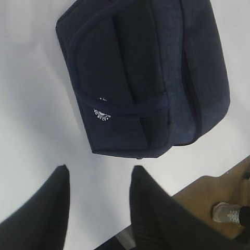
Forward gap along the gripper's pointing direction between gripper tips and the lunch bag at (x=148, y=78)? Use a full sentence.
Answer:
Looking down the gripper's axis, the fingertips are behind the lunch bag at (x=148, y=78) by 0.189 m.
